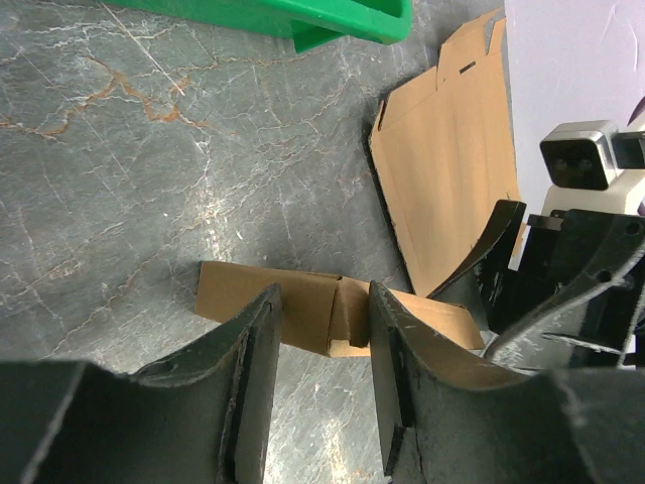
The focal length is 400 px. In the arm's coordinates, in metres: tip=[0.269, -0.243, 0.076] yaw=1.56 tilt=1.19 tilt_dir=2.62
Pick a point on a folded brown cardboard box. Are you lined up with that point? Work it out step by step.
Folded brown cardboard box: at (237, 296)
Spot straight below the gripper: (322, 294)
Offset right in the image ≈ -0.007 m
Offset up in the image ≈ -0.002 m
Image right, in the arm's axes = (cos(yaw), sin(yaw)) = (cos(1.56), sin(1.56)) = (0.011, 1.000)
Image up, in the arm's axes = (-sin(yaw), cos(yaw)) = (-1.000, 0.011)
Move = offset right × image right + offset up × image up = -0.007 × (0.011, 1.000) + (-0.002) × (-1.000, 0.011) = (0.002, -0.007) m
Goal = tip + move = (0.269, -0.243) + (0.002, -0.007) = (0.271, -0.250) m
Length of the move = √(0.002² + (-0.007)²) = 0.007 m
Lined up (within 0.02 m)? 0.007 < 0.02, so yes
